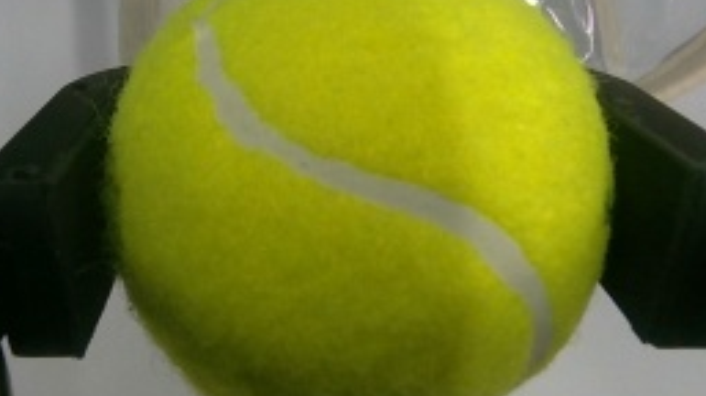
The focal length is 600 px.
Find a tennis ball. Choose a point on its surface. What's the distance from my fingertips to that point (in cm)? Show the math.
Where the fingertips would meet: at (345, 152), depth ≈ 11.2 cm
Tennis ball: at (361, 160), depth ≈ 6.6 cm
Ahead = object depth - fingertip depth = 6.6 - 11.2 = -4.6 cm
Right of the fingertips ≈ -0.2 cm
Down from the fingertips ≈ -0.2 cm
Straight-line distance = √(ahead² + right² + down²) = √((-4.6)² + (-0.2)² + (-0.2)²) = 4.6 cm
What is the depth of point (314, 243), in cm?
6.4
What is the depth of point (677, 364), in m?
0.29
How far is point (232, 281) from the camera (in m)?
0.07
